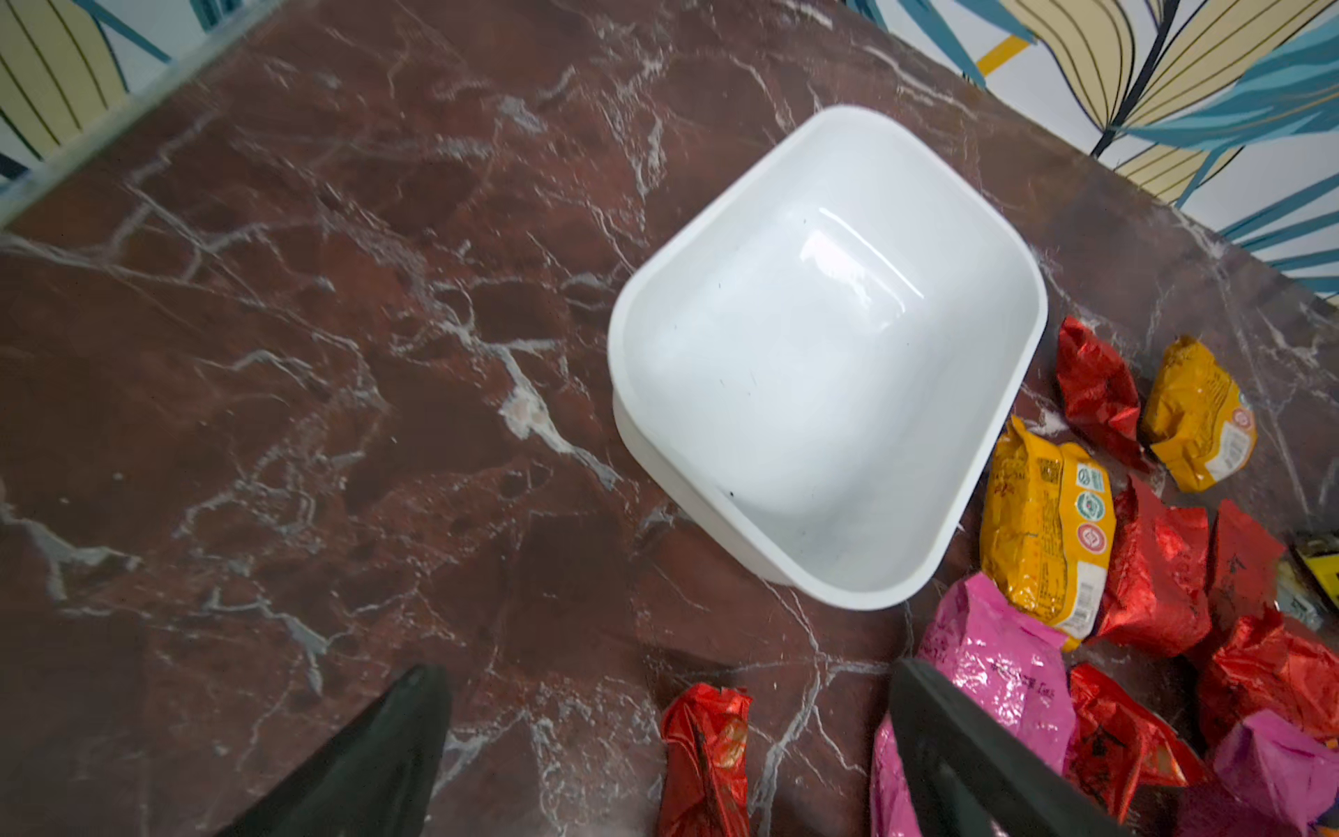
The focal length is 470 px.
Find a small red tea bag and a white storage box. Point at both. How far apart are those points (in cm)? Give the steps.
Small red tea bag: pixel (706, 761), depth ≈ 17.6 cm
White storage box: pixel (825, 347), depth ≈ 28.6 cm
Gap across the image ≈ 18.0 cm
Depth gap = 28.6 − 17.6 = 11.0 cm
Distance = √(gap across the image² + depth gap²) = √(18.0² + 11.0²) = 21.1 cm
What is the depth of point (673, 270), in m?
0.21
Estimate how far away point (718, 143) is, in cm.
32.3
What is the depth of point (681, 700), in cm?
19.4
